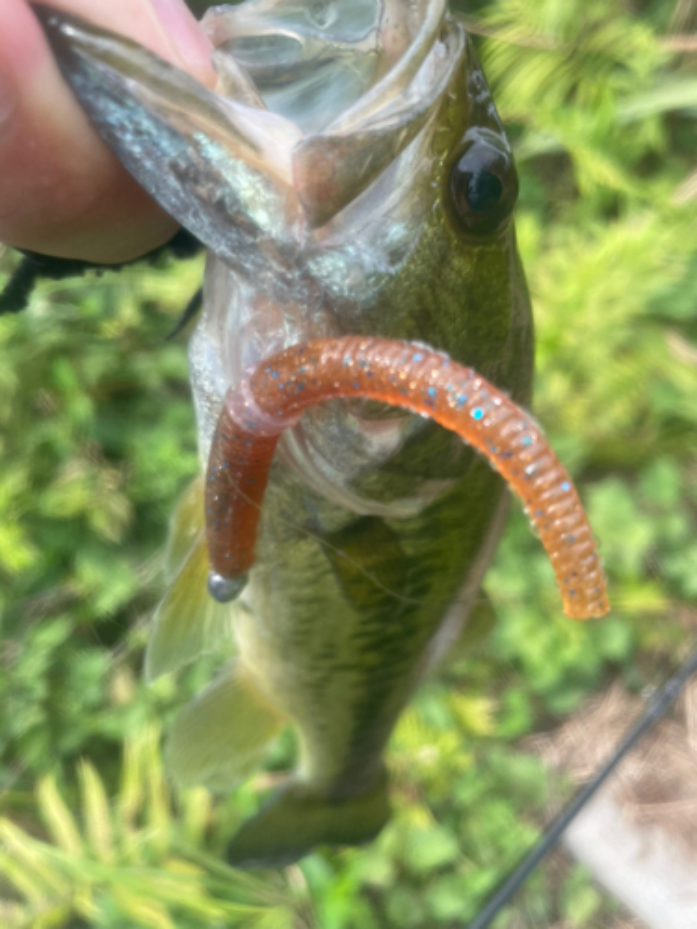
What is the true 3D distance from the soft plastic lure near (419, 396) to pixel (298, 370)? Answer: 0.022 metres
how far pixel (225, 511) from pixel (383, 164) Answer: 0.066 metres
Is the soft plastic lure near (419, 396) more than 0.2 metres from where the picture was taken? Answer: no
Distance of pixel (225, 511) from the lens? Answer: 0.158 metres
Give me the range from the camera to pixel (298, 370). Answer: 0.136 metres
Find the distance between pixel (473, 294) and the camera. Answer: 0.157 metres
